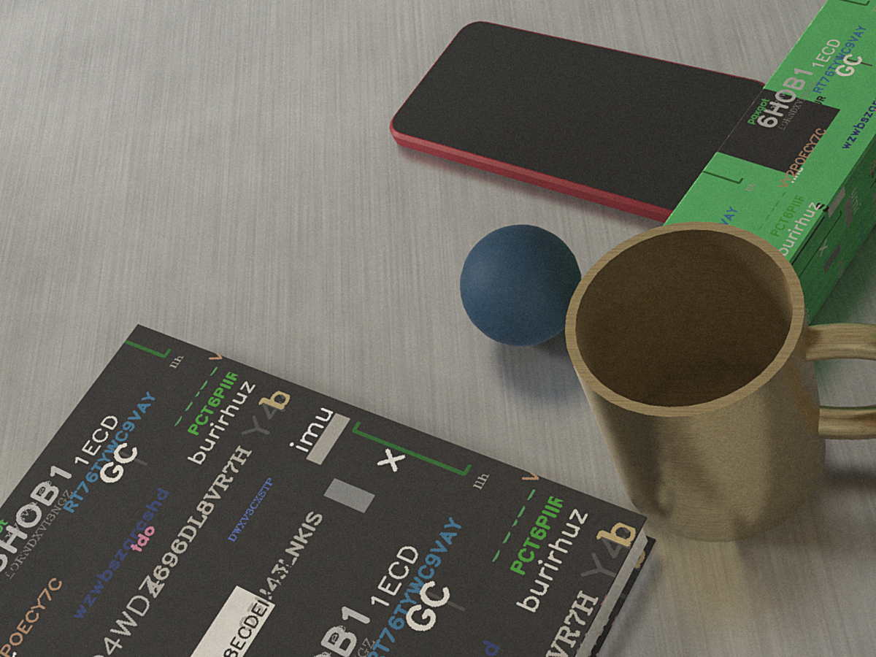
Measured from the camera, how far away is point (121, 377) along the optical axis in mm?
500

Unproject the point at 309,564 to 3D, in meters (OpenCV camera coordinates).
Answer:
(-0.042, 0.077, 0.426)

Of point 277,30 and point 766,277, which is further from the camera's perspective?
point 277,30

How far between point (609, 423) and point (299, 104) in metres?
0.27

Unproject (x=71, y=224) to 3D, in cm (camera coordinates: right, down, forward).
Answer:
(-16.4, -4.7, 58.7)

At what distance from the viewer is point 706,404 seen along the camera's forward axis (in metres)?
0.35

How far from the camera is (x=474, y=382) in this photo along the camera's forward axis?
0.47 metres

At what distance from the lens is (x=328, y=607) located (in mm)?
415

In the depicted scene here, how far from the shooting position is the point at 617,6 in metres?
0.56

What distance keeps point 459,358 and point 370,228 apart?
81mm

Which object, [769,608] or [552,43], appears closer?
[769,608]

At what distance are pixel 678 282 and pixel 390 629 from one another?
0.14m

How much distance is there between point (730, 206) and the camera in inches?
16.78

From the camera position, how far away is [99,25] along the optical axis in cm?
67.1

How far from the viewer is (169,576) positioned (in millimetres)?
440

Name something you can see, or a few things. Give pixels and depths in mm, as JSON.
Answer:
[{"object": "phone", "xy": [573, 116], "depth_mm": 518}]

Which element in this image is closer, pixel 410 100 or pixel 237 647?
pixel 237 647

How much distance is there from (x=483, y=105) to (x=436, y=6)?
0.274ft
